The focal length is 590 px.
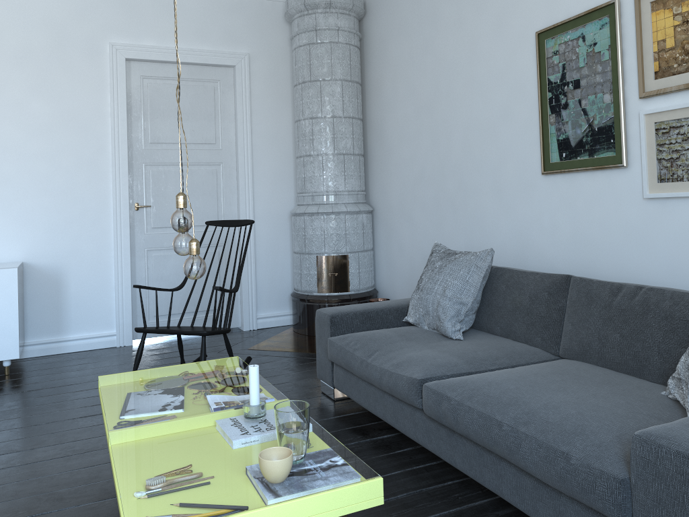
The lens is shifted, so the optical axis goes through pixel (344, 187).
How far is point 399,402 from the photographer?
102 inches

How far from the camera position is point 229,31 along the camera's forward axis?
17.3 ft

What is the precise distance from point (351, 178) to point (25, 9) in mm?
2889

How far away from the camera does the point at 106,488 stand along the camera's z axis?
2.34 m

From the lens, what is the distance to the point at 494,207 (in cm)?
376

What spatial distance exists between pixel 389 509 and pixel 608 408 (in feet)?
2.74

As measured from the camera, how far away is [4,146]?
14.8 feet

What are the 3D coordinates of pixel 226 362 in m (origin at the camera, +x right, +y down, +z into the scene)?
(-1.82, 2.70, 9.16)

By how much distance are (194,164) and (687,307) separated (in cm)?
399

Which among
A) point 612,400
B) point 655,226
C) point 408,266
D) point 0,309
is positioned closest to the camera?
point 612,400

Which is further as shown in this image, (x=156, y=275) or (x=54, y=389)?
(x=156, y=275)

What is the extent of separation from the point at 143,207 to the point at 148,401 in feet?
14.5

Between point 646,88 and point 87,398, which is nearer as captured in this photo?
point 646,88

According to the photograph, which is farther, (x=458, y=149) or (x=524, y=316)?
(x=458, y=149)

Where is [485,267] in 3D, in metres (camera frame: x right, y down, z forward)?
(0.73, 0.41, 3.08)

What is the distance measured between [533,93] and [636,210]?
94cm

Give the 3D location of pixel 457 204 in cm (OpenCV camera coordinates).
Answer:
(79, 11, 411)

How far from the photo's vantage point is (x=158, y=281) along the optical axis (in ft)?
16.4

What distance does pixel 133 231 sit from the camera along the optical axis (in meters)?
4.93

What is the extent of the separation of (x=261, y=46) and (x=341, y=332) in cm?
306

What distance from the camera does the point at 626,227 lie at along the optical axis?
287 centimetres

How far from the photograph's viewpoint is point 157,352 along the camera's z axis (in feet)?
14.9

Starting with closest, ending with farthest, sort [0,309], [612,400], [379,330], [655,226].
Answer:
[612,400] → [655,226] → [379,330] → [0,309]
